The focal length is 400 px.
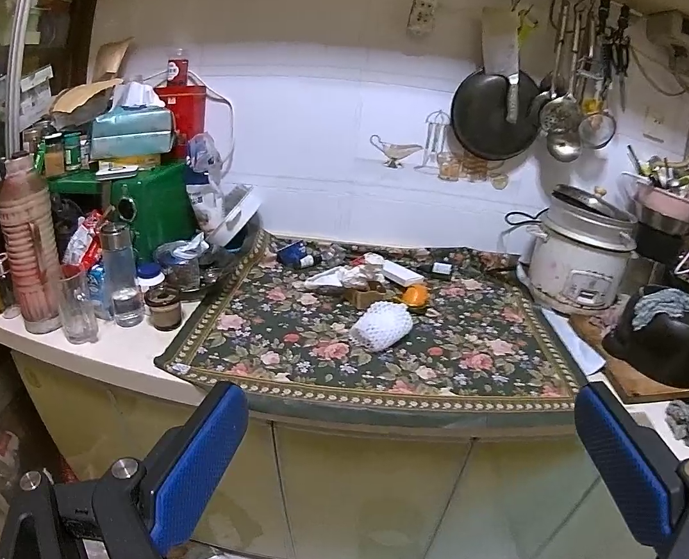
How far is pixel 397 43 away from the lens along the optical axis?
815 millimetres

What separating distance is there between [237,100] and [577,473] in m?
1.174

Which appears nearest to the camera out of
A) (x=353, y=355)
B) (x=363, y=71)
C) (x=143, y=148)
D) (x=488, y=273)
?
(x=353, y=355)

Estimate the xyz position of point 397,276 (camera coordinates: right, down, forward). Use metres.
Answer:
(0.121, -0.007, 0.892)

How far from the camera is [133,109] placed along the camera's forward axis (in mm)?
741

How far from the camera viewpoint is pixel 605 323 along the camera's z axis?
0.739 m

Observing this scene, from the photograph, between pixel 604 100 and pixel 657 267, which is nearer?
pixel 604 100

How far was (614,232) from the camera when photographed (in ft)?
2.310

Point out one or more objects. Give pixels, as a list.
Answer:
- foam net (382, 327)

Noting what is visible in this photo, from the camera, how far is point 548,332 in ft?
2.507

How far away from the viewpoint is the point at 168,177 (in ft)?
2.596

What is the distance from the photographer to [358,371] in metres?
0.634

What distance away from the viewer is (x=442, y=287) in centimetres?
92.3

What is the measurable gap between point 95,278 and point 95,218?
0.131 metres

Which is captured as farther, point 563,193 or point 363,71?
point 363,71

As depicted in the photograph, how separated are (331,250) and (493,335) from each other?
471 millimetres

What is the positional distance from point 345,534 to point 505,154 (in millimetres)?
989

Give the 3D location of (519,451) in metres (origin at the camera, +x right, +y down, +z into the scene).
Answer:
(0.299, 0.310, 0.601)
